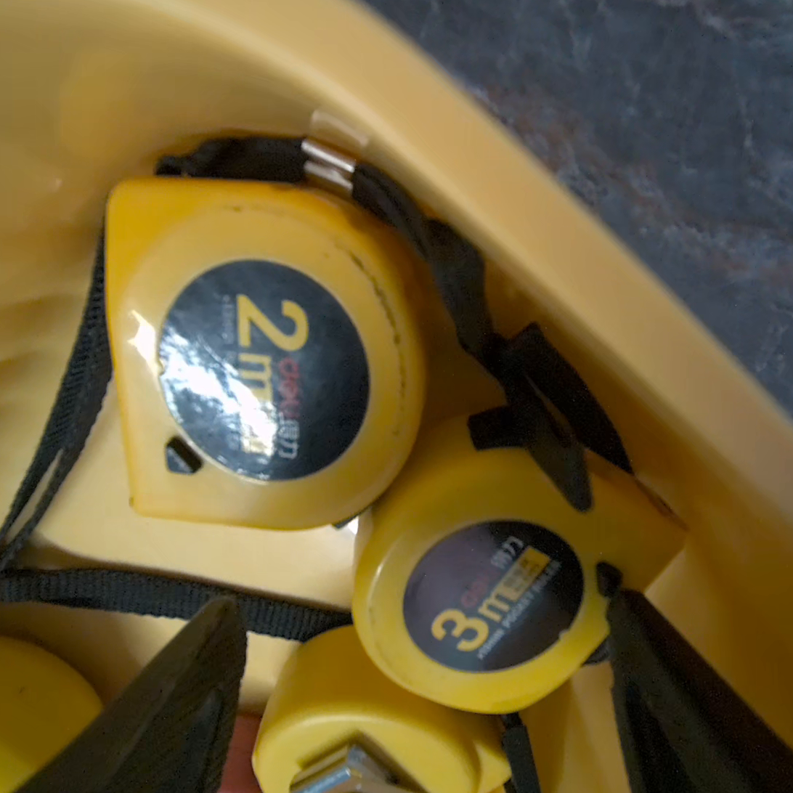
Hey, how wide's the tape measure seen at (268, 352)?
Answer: 5 centimetres or so.
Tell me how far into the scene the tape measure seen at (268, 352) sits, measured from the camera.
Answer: 8 centimetres.
